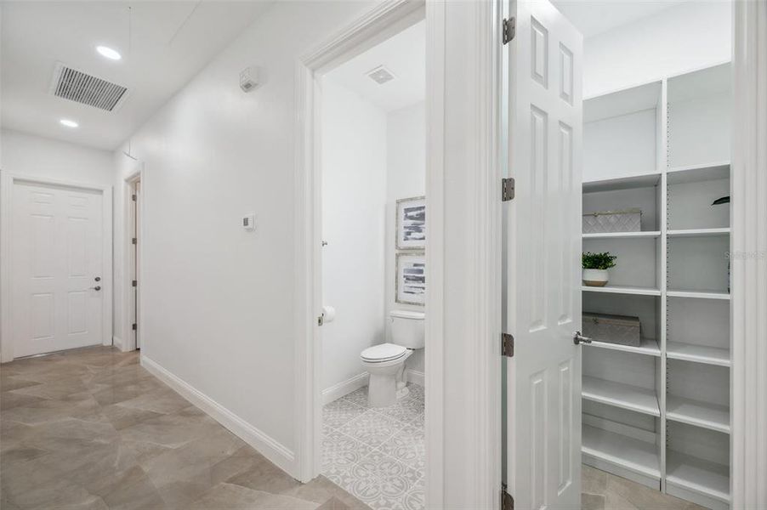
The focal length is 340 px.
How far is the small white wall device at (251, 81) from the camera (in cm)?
218.2
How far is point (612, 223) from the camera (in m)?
2.09
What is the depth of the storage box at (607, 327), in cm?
203.3
